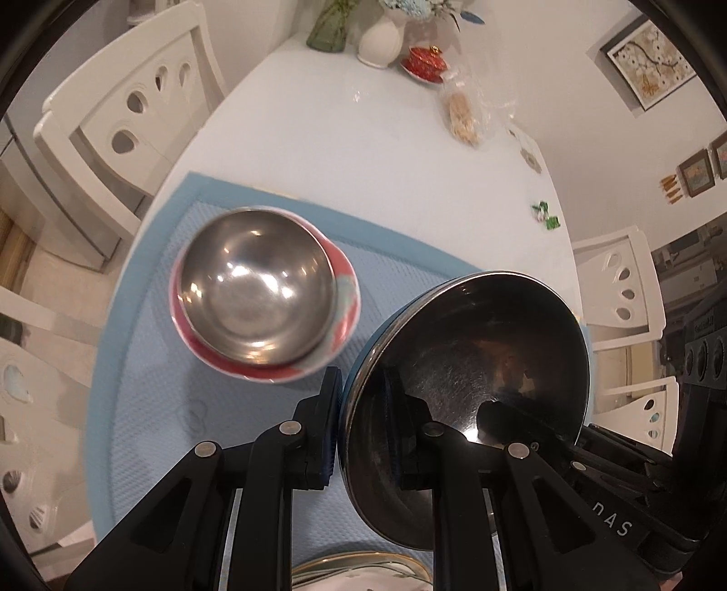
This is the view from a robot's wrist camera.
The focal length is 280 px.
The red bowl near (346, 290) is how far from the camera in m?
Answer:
0.21
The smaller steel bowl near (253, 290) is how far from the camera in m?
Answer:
0.21
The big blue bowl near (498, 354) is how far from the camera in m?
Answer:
0.14
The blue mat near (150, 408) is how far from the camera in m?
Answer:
0.18
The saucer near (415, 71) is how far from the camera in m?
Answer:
0.46
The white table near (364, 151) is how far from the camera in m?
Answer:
0.36
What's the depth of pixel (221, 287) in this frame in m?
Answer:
0.20
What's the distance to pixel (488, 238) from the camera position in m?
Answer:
0.39
